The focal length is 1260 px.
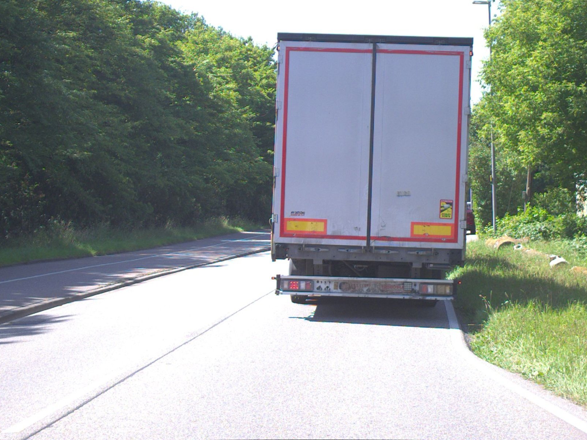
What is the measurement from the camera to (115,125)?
51.4 m

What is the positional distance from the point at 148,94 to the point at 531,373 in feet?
146

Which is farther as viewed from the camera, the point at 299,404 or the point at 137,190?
the point at 137,190

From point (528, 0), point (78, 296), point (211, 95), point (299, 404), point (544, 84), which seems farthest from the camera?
point (211, 95)

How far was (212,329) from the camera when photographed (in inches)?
604

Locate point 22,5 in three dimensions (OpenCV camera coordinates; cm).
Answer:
(-749, -590, 3487)

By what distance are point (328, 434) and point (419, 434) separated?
1.99ft

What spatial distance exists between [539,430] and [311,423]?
1.57 metres

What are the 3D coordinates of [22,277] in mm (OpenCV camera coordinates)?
(-5853, 1237, 27244)

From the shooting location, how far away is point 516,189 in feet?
166

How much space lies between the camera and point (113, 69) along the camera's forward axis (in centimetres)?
4891

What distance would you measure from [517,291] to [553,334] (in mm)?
5396

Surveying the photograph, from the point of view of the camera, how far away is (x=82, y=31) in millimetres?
47536

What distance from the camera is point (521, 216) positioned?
4217cm

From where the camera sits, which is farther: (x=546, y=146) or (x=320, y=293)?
(x=546, y=146)

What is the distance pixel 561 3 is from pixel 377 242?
19680 millimetres

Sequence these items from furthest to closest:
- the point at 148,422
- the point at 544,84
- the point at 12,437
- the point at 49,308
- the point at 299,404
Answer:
the point at 544,84, the point at 49,308, the point at 299,404, the point at 148,422, the point at 12,437

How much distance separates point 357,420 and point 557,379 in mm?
2561

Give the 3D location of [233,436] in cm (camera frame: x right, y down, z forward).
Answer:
(-39, 141, 821)

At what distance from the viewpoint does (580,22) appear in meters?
34.5

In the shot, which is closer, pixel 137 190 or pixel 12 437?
pixel 12 437

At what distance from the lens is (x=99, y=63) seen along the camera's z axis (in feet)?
157

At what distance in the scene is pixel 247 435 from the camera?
8.30 m
